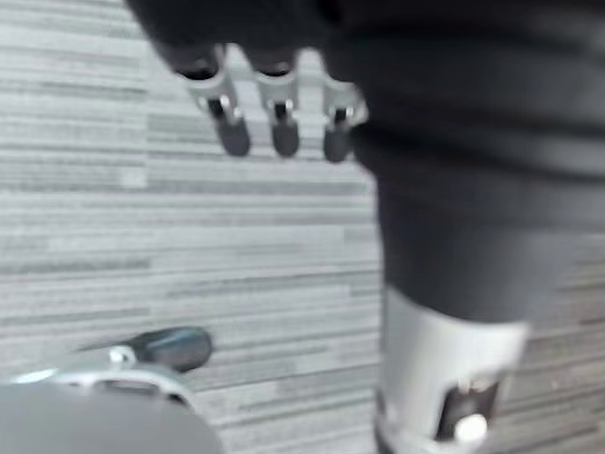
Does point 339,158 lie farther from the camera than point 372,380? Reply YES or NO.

NO.

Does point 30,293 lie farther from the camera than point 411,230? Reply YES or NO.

YES.

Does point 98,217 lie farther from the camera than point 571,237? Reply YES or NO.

YES.

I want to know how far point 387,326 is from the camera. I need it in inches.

About 3.2 inches from the camera.

